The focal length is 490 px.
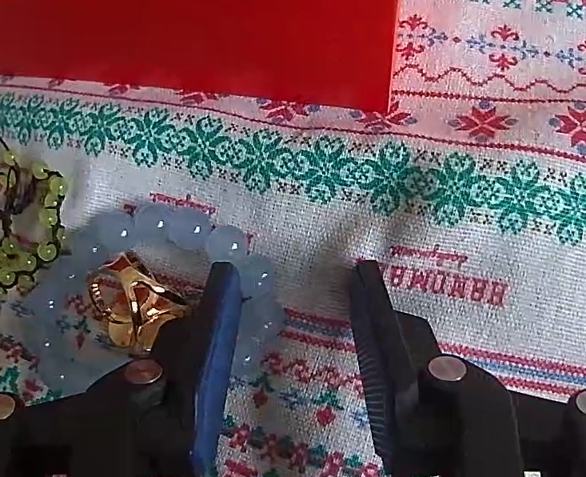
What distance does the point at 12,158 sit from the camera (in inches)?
6.24

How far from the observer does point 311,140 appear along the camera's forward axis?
0.138m

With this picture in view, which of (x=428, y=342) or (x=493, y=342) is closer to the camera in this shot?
(x=428, y=342)

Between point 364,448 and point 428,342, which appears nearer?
point 428,342

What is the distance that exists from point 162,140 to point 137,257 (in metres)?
0.037

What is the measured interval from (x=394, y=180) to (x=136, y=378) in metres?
0.085

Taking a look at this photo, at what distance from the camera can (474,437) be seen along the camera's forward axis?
6.6 centimetres

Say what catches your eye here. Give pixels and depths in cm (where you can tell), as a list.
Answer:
- red box [169,37]: 12.4 cm
- lime green beaded bracelet [17,253]
- gold rings [133,305]
- pale blue bead bracelet [169,229]

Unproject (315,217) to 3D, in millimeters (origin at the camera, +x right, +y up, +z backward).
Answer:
(6, 6, -137)

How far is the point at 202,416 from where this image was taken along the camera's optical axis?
0.256ft

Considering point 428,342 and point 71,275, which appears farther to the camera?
point 71,275

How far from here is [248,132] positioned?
142mm

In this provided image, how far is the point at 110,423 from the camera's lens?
0.071 metres

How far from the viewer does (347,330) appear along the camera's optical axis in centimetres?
13.1

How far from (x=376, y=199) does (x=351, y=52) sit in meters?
0.040

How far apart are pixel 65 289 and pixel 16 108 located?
0.075 metres

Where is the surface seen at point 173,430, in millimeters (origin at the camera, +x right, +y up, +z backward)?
(-19, -32, -74)

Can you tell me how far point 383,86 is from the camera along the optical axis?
130 millimetres
